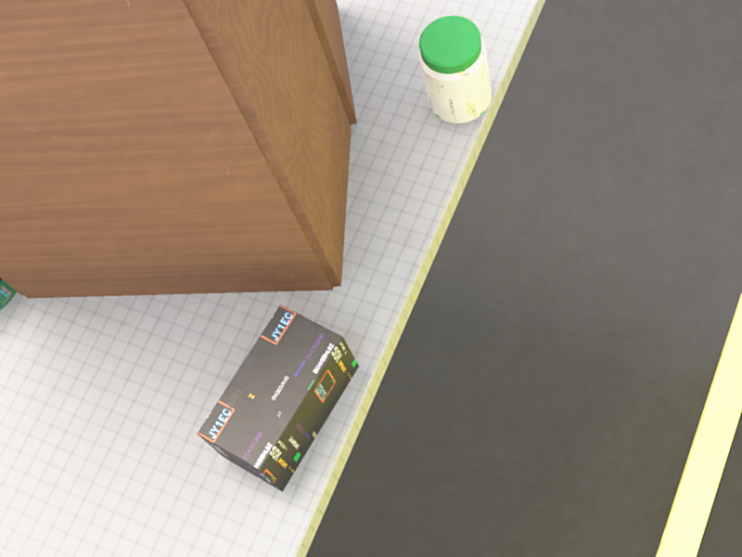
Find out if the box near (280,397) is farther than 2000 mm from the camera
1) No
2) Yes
1) No

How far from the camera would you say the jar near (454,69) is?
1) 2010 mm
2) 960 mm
2) 960 mm

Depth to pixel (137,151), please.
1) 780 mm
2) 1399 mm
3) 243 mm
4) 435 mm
1) 780 mm

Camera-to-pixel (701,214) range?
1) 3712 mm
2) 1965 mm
2) 1965 mm

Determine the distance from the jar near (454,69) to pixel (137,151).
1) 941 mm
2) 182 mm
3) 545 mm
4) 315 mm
4) 315 mm

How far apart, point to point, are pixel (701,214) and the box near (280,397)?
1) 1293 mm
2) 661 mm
1) 1293 mm

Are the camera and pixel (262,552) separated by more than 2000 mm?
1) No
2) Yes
1) No

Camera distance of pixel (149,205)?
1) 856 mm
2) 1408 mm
1) 856 mm

